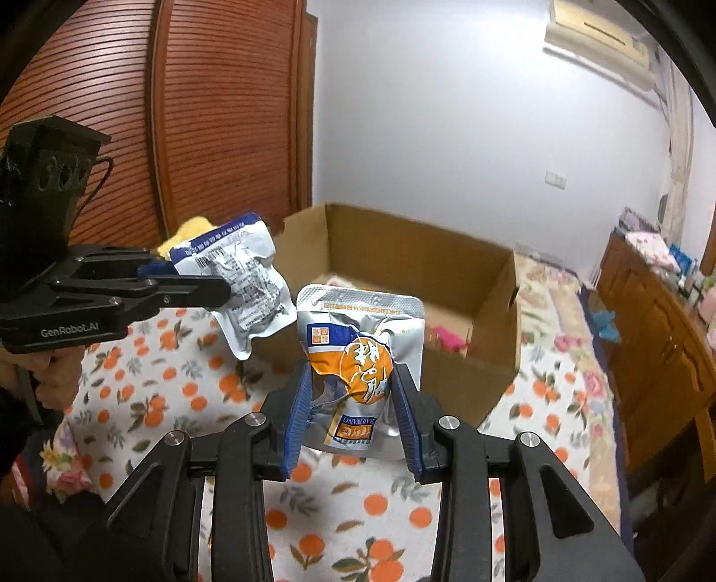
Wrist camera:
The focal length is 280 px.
1. What's the as-the-crow-flies distance from the wooden wardrobe near [201, 112] to the box near [469, 375]? Use cm. Leave out the unit.
103.2
2. What's the as-the-crow-flies distance from the point at [341, 247] to the point at [230, 320]? Use cm. Leave out the unit.
32.3
3. What's the as-the-crow-flies distance from the point at [185, 403] to the point at [286, 258]? Use cm. Leave out the unit.
23.7
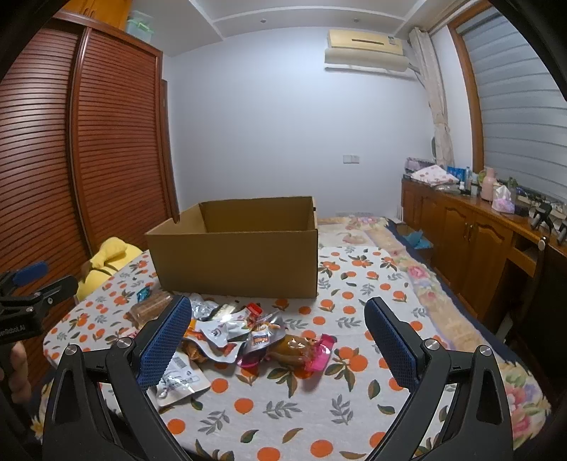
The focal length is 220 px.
4. What's the as-the-crow-flies distance from the wooden cabinets near [461, 227] to the floral bedding near [425, 277]? Use cm. Leave out the unit.
69.5
5. What's the as-the-crow-flies distance from the point at [267, 154] to the point at [125, 127]? Use cm. Leave out the unit.
146.9
6. What's the as-the-crow-flies distance from the point at [204, 343] to the point at [228, 194]? Use cm. Leave out the unit.
219.3
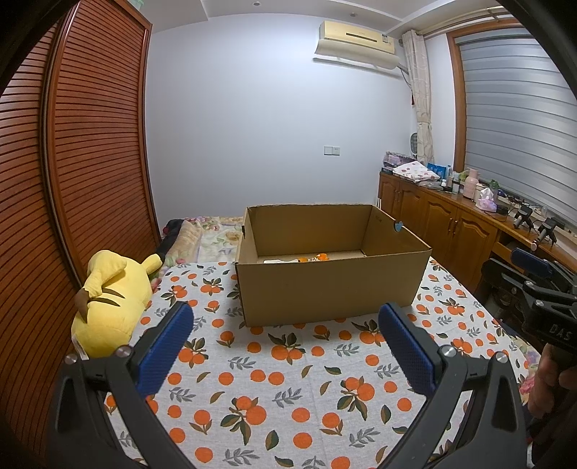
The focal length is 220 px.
7. What's the as-the-crow-flies distance from the orange-print cloth near [288, 378] to the point at [178, 74]? Use cm. Leave out the unit.
243.7
8. What's the as-the-crow-flies distance from the point at [147, 178] to the cardboard box near [328, 288]? Use cm. Leave out the unit.
123.3
9. What's the as-the-crow-flies distance from the point at [270, 169] to the point at [237, 170]? Use cm. Leave out the unit.
32.3
